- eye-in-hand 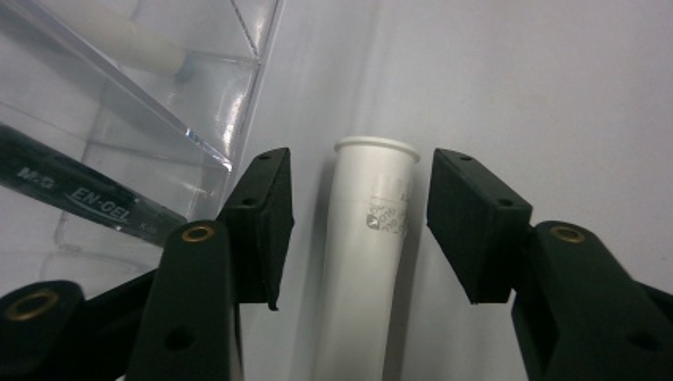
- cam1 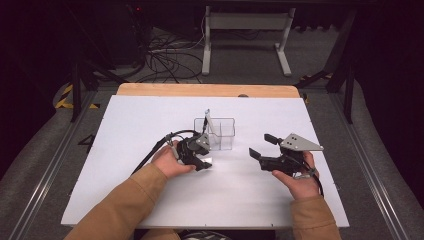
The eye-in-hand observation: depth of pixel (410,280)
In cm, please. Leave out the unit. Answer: 11.3
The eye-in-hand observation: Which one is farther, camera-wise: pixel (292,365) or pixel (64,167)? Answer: pixel (292,365)
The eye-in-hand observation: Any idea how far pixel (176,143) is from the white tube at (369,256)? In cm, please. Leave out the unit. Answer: 8.4
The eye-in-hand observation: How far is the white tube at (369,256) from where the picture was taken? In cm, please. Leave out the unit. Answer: 9.2
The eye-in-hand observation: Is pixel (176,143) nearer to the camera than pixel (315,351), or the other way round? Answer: pixel (315,351)
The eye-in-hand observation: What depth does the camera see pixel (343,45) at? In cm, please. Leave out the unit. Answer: 13.2
